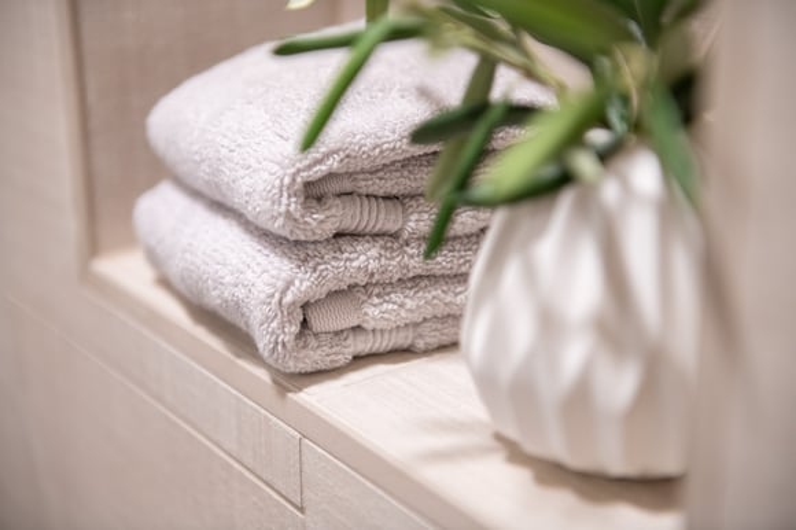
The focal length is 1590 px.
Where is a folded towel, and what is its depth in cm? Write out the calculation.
Location: (347, 157)
Edge pixels: (153, 146), (551, 99)
Size in the image = √((551 - 153)² + (146 - 99)²) = 401 px
Real size ≈ 22.3 cm
Distance = focal length × real size / size in the image = 1590 × 22.3 / 401 = 88.4 cm
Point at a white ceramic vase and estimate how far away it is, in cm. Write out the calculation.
Location: (590, 321)
Edge pixels: (582, 470), (615, 157)
Size in the image = √((615 - 582)² + (470 - 157)²) = 315 px
Real size ≈ 13.8 cm
Distance = focal length × real size / size in the image = 1590 × 13.8 / 315 = 69.7 cm
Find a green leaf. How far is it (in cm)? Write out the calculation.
Location: (540, 179)
Edge pixels: (460, 203), (623, 144)
Size in the image = √((623 - 460)² + (203 - 144)²) = 173 px
Real size ≈ 7.5 cm
Distance = focal length × real size / size in the image = 1590 × 7.5 / 173 = 68.9 cm
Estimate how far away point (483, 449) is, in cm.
78.1
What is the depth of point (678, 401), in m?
0.696
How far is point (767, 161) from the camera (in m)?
0.605
